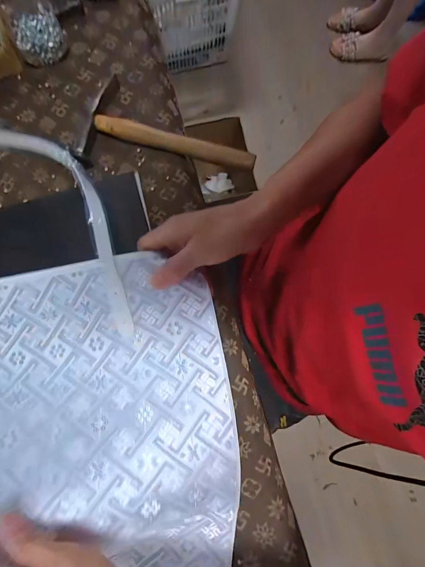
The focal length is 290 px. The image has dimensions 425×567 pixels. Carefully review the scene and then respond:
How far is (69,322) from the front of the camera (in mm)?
312

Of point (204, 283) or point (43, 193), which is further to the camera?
point (43, 193)

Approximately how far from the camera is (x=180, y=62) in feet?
4.018

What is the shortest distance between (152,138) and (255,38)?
1.306 meters

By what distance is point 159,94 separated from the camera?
42.3 centimetres

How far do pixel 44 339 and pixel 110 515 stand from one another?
18.7 cm

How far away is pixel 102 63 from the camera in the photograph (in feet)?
1.395

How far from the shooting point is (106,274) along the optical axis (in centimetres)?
30.0

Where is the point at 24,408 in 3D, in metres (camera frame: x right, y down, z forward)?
(-0.199, 0.133, 0.288)

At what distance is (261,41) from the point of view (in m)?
1.388

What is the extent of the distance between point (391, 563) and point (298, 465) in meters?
0.378

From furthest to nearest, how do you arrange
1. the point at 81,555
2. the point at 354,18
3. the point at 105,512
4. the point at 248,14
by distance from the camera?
the point at 354,18
the point at 248,14
the point at 105,512
the point at 81,555

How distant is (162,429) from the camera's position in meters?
0.285

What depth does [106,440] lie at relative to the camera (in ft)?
0.896

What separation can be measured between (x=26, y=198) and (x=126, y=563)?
1.497 feet

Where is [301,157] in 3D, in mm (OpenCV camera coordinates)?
(94, -134, 328)

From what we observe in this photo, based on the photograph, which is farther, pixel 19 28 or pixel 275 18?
pixel 275 18

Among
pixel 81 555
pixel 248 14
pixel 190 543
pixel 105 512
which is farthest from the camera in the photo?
pixel 248 14

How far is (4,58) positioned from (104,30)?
0.465 feet

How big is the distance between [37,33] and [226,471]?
1.943 ft

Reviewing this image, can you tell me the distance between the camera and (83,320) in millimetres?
312

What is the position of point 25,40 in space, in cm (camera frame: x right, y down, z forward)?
(-25.2, -32.4, 39.3)

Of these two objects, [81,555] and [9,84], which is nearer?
[81,555]
